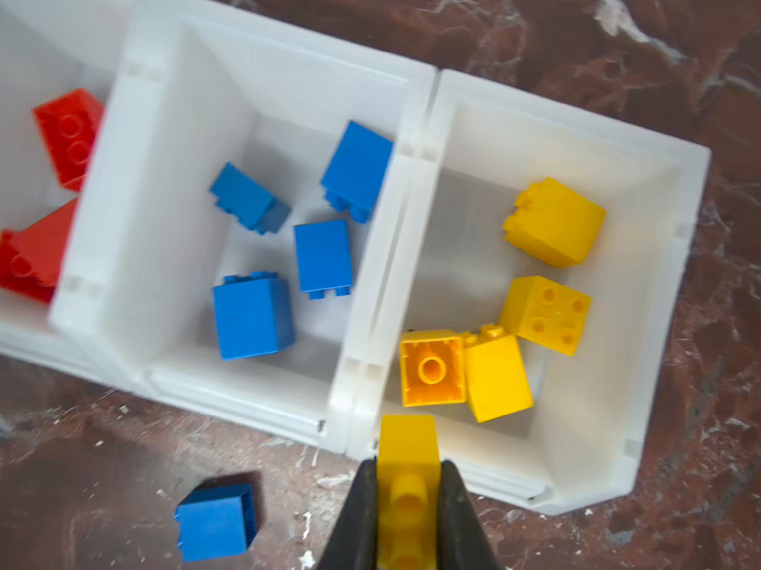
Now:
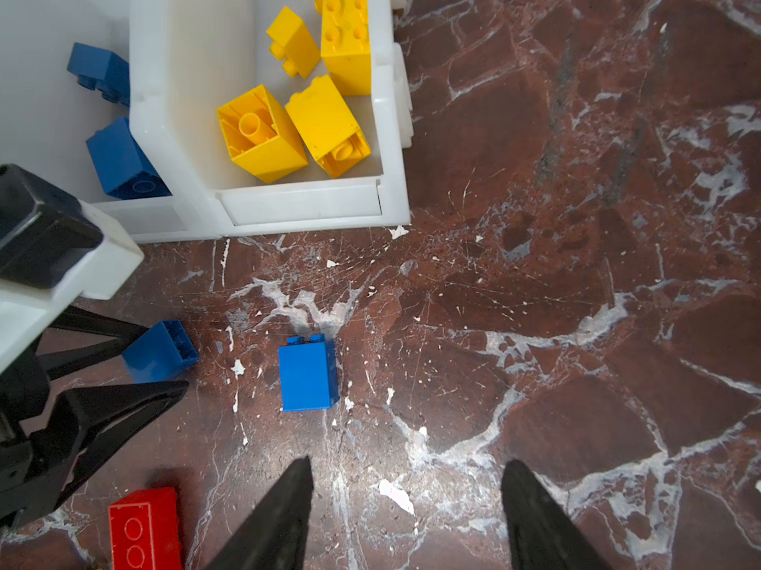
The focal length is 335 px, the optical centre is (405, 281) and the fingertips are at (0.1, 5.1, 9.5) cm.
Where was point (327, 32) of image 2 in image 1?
[537, 322]
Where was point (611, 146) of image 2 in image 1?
[726, 470]
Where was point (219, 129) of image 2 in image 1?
[396, 362]
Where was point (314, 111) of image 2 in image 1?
[493, 371]
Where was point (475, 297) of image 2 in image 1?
[569, 566]
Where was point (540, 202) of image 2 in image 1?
[653, 498]
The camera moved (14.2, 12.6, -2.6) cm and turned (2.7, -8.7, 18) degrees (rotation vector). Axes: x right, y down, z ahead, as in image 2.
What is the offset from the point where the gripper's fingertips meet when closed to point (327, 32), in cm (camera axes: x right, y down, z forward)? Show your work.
Match in image 1: (537, 322)
Lens distortion: small
With the camera's turn undone = (537, 322) rotated by (-2.7, 8.7, -18) degrees = (609, 287)
Shift in x = 609 − 327 = 282 px
Pixels from centre = 609 − 405 = 204 px
Depth = (focal length × move right − pixels from centre × move ahead) / shift = (335 × 14.2 − 204 × (-2.6)) / 282 = (4757 − (-530.4)) / 282 = 5287.4 / 282 = 18.7 cm
Right of the camera ≈ -4.3 cm
Down from the camera ≈ -13.0 cm
From the fingertips = (right, down, depth) − fingertips = (-4.3, -13.0, 18.7) − (0.1, 5.1, 9.5) = (-4.4, -18.1, 9.2) cm
Between the fingers? no
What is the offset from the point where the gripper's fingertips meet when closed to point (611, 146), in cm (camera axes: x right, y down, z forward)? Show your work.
Match in image 1: (726, 470)
Lens distortion: small
With the camera's turn undone = (726, 470) rotated by (-2.7, 8.7, -18) degrees = (911, 388)
Shift in x = 911 − 611 = 300 px
Pixels from centre = 911 − 405 = 506 px
Depth = (focal length × move right − pixels from centre × move ahead) / shift = (335 × 14.2 − 506 × (-2.6)) / 300 = (4757 − (-1315.6)) / 300 = 6072.6 / 300 = 20.2 cm
Right of the camera ≈ 12.4 cm
Down from the camera ≈ -7.7 cm
From the fingertips = (right, down, depth) − fingertips = (12.4, -7.7, 20.2) − (0.1, 5.1, 9.5) = (12.3, -12.8, 10.7) cm
Between the fingers? no
